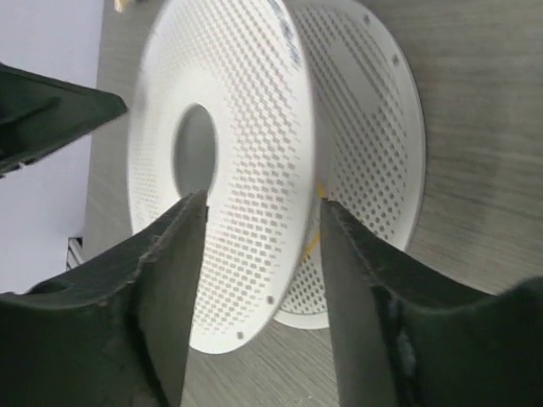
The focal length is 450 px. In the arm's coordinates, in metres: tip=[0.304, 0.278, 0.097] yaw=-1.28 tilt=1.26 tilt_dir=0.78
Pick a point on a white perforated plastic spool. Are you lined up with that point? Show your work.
White perforated plastic spool: pixel (222, 63)
Where the gripper would land if it went straight down: (305, 209)
Gap right in the picture ~ -0.056 m
Gap up in the picture ~ 0.068 m
Picture right, in the arm's axes = (cos(yaw), sin(yaw)) = (cos(-1.28), sin(-1.28)) = (0.287, -0.958)
Picture up, in the arm's axes = (-sin(yaw), cos(yaw)) = (0.958, 0.287)
Move = gap right * picture right + gap up * picture up = -0.056 * (0.287, -0.958) + 0.068 * (0.958, 0.287) = (0.049, 0.073) m
Goal = tip + move = (0.304, 0.278) + (0.049, 0.073) = (0.353, 0.351) m
Distance to move = sqrt(0.049**2 + 0.073**2) = 0.088 m
Lined up (within 0.02 m)? 0.088 >= 0.02, so no
